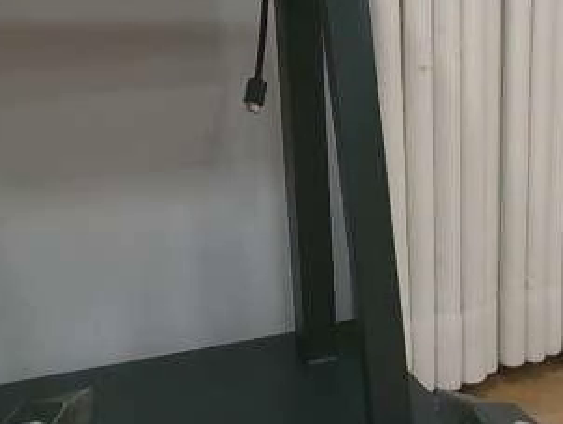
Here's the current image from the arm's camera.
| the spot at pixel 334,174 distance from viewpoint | 86 cm. |
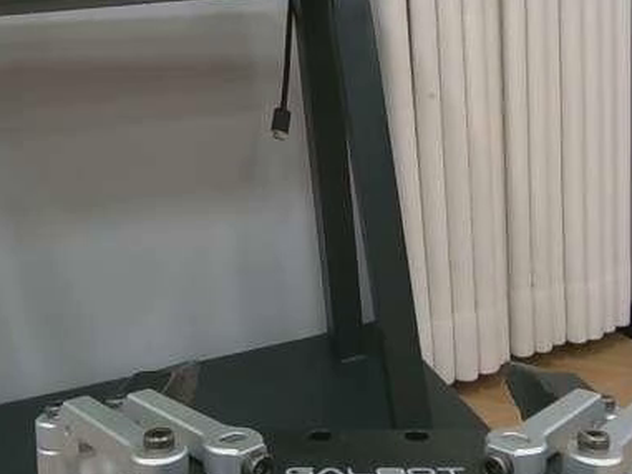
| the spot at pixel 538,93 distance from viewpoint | 84 cm. |
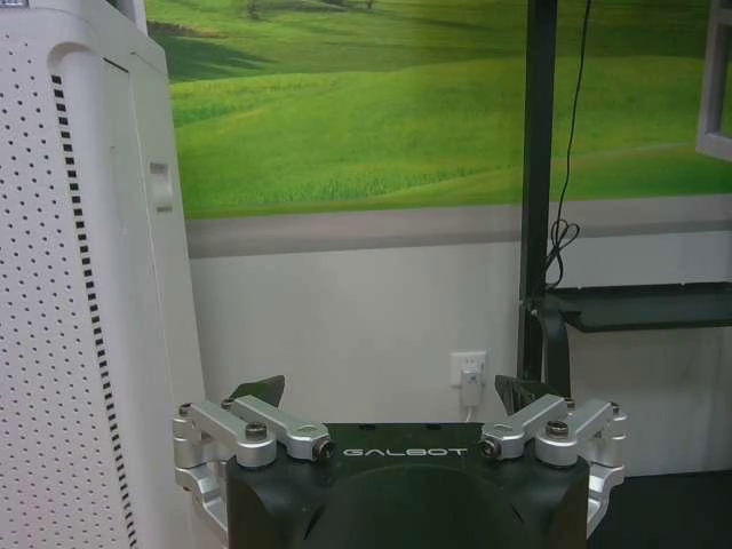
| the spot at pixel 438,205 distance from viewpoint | 99 cm. |
